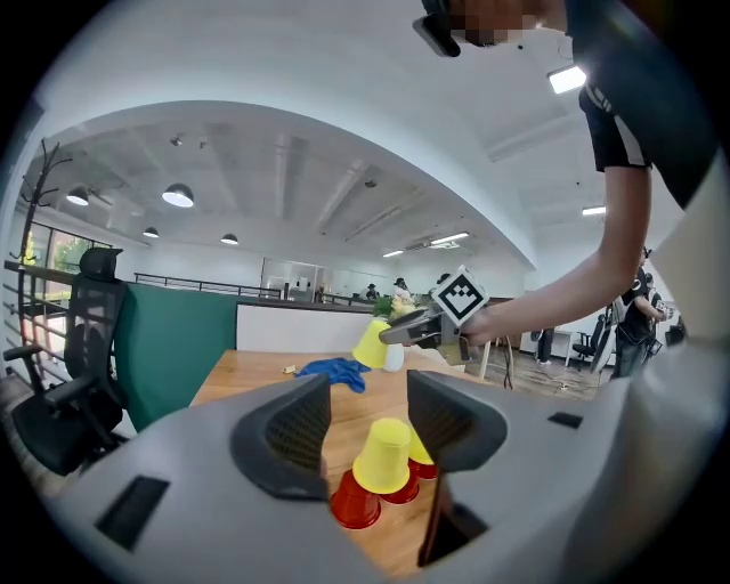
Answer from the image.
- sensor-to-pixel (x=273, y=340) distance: 0.70 metres
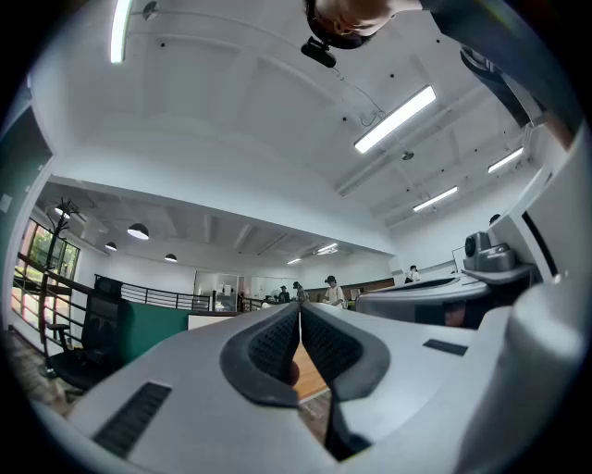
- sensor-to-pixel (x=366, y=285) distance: 4.55 metres
